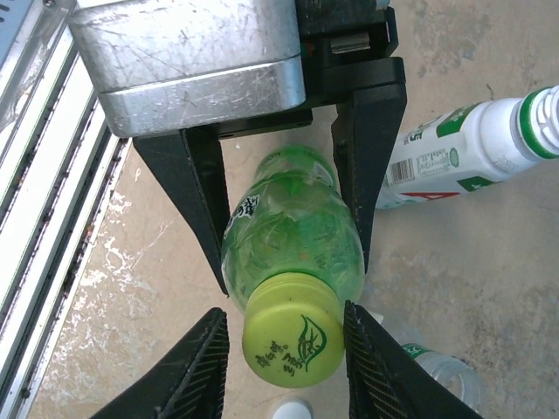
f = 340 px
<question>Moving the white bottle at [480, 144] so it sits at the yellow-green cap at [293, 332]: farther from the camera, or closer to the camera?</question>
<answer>Closer</answer>
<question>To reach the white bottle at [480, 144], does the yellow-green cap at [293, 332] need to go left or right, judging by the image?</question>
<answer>Right</answer>
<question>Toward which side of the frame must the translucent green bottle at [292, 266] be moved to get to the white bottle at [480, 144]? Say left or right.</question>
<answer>Right</answer>
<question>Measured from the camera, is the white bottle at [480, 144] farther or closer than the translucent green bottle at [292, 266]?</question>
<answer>Farther</answer>
